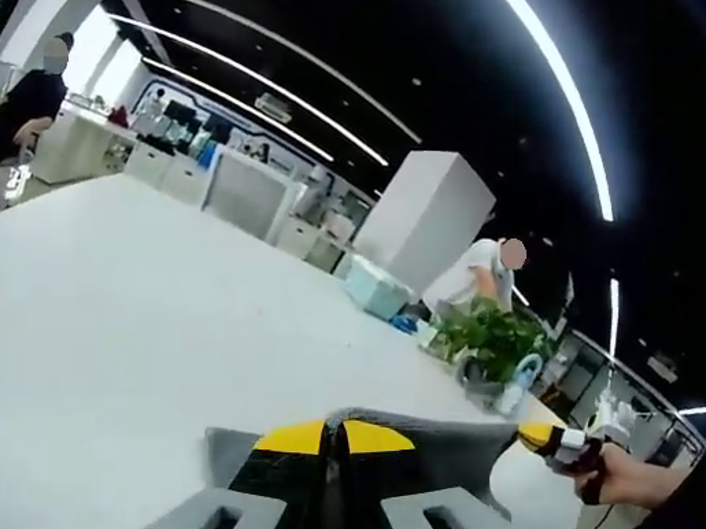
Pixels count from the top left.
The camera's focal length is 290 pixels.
From where the picture was taken, the potted plant at pixel x=491, y=344 is about 78.6 cm away.
Along the camera's viewing axis, pixel x=439, y=208 is 360.2 cm out.
The scene depth at the white table at pixel x=124, y=328 is 22.8 cm.
The white table at pixel x=124, y=328 and the potted plant at pixel x=491, y=344 sit about 88.2 cm from each other.
